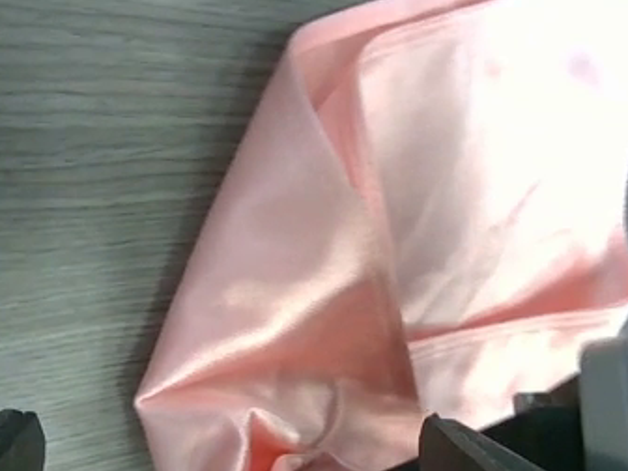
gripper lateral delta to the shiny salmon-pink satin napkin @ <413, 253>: right by 6.8 cm
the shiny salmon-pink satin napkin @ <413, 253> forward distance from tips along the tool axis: 12.3 cm
